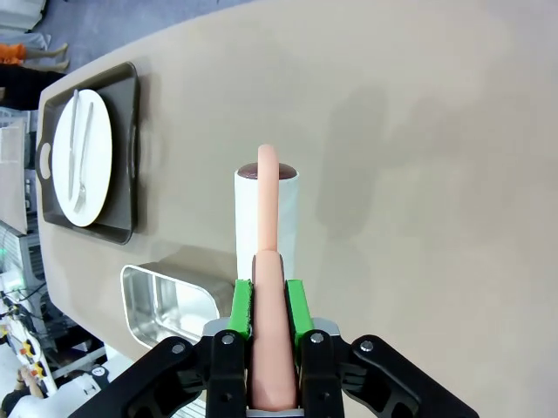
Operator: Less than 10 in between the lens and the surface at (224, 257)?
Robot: No
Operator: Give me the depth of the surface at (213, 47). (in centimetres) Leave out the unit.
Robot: 36.5
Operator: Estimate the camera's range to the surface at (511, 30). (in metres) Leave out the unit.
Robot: 0.213
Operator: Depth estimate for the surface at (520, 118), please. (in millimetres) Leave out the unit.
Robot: 226
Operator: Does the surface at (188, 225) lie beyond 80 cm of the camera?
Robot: No
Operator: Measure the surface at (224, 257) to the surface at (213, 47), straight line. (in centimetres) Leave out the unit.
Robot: 27.1
